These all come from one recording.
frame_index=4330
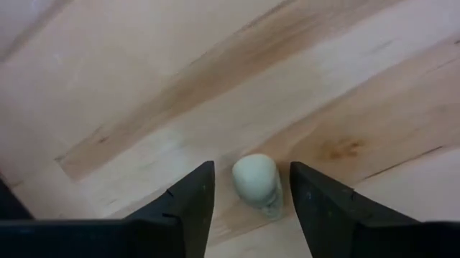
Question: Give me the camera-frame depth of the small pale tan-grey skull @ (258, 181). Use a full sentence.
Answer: The small pale tan-grey skull @ (258, 181) has a depth from the camera of 10.3 centimetres.

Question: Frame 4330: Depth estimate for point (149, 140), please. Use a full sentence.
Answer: Point (149, 140) has a depth from the camera of 12.1 centimetres.

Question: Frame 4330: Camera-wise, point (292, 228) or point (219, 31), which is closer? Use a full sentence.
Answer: Checking point (292, 228) against point (219, 31), the one with less depth is point (219, 31).

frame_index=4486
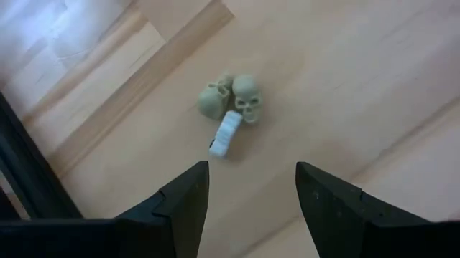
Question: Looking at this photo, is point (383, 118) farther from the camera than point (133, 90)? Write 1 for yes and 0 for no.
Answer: 0

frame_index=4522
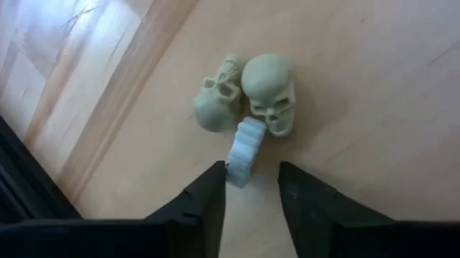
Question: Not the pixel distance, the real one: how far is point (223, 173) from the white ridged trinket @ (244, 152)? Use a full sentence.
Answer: Between point (223, 173) and the white ridged trinket @ (244, 152), the distance is 1.3 centimetres.

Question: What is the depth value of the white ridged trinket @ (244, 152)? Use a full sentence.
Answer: In this image, the depth of the white ridged trinket @ (244, 152) is roughly 10.0 centimetres.

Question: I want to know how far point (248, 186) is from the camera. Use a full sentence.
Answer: Measured from the camera, point (248, 186) is 11.9 centimetres away.

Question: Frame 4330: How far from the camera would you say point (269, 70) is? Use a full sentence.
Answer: Point (269, 70) lies at roughly 10.1 centimetres from the camera.

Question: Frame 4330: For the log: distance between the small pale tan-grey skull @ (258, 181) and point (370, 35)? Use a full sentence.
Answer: The vector from the small pale tan-grey skull @ (258, 181) to point (370, 35) has a length of 7.5 centimetres.

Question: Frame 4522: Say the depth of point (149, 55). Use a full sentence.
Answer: Point (149, 55) is at a depth of 12.6 centimetres.

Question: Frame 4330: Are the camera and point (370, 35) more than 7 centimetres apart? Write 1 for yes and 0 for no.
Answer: 1

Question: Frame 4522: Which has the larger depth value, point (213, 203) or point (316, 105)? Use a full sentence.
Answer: Of point (213, 203) and point (316, 105), the more remote from the camera is point (316, 105).

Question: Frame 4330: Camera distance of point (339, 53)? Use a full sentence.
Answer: The camera is separated from point (339, 53) by 9.5 centimetres.

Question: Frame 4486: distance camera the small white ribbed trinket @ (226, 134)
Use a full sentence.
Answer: From the lens, the small white ribbed trinket @ (226, 134) is about 16.3 centimetres away.

